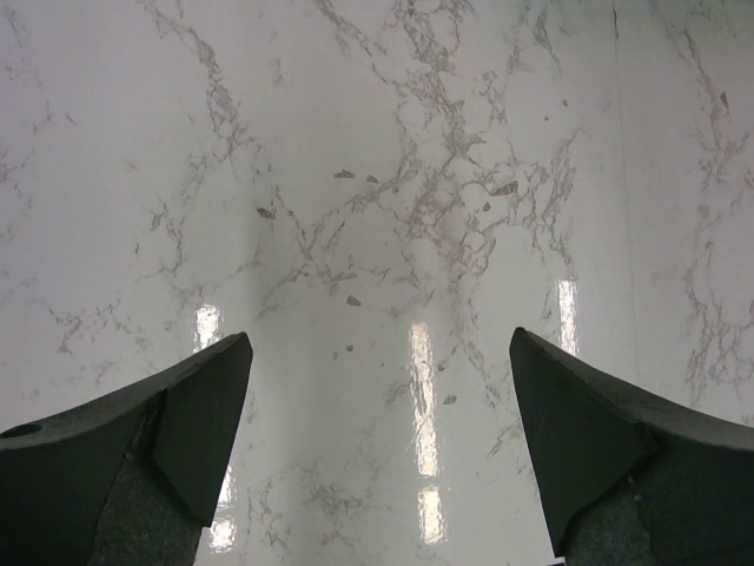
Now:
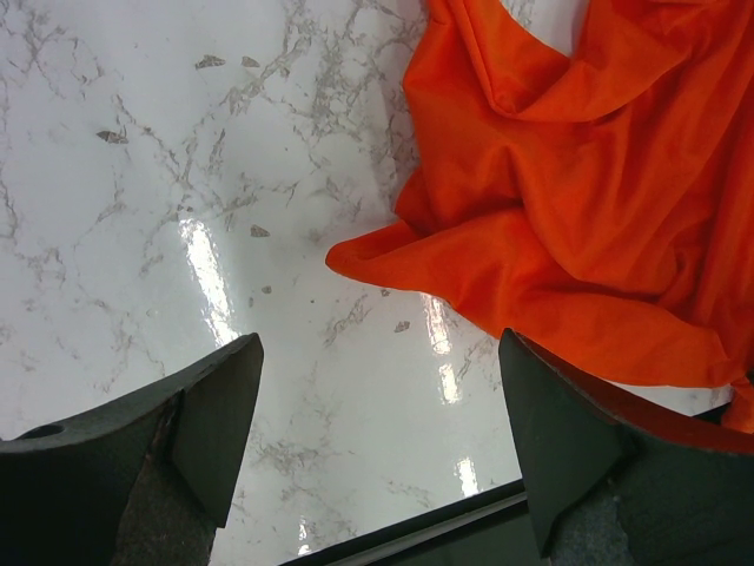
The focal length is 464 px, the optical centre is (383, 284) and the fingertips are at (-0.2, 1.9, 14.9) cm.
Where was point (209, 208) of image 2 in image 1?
[320, 276]
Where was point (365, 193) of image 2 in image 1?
[438, 286]
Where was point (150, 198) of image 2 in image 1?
[279, 261]
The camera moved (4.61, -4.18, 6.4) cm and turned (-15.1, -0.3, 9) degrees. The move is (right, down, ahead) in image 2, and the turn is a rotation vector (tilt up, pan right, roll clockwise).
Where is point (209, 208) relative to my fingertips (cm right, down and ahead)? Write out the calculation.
Match in image 1: (320, 276)
Lens distortion: small
Corrected for the turn = (320, 276) rotated by (15.1, 0.3, -9) degrees = (310, 161)
Disparity in x = 310 − 209 = 101 px
Pixels from centre = 310 − 383 = -73 px
Depth = (focal length × move right − pixels from centre × move ahead) / disparity = (464 × 4.61 − (-73) × 6.4) / 101 = (2139.04 − (-467.2)) / 101 = 2606.24 / 101 = 25.8 cm
Right of the camera = (x − centre x) × depth / focal length = (209 − 383) × 25.8 / 464 = -9.7 cm
Down from the camera = (y − centre y) × depth / focal length = (208 − 284) × 25.8 / 464 = -4.2 cm
Offset = (right, down, depth) − fingertips = (-9.7, -4.2, 25.8) − (-0.2, 1.9, 14.9) = (-9.5, -6.1, 10.9) cm
Is that point where the fingertips would close? no
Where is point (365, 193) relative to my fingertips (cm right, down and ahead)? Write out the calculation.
Match in image 1: (438, 286)
Lens distortion: small
Corrected for the turn = (438, 286) rotated by (15.1, 0.3, -9) degrees = (432, 152)
Disparity in x = 432 − 365 = 67 px
Pixels from centre = 432 − 383 = 49 px
Depth = (focal length × move right − pixels from centre × move ahead) / disparity = (464 × 4.61 − 49 × 6.4) / 67 = (2139.04 − 313.6) / 67 = 1825.44 / 67 = 27.2 cm
Right of the camera = (x − centre x) × depth / focal length = (365 − 383) × 27.2 / 464 = -1.1 cm
Down from the camera = (y − centre y) × depth / focal length = (193 − 284) × 27.2 / 464 = -5.3 cm
Offset = (right, down, depth) − fingertips = (-1.1, -5.3, 27.2) − (-0.2, 1.9, 14.9) = (-0.9, -7.2, 12.3) cm
Is that point where the fingertips would close? no
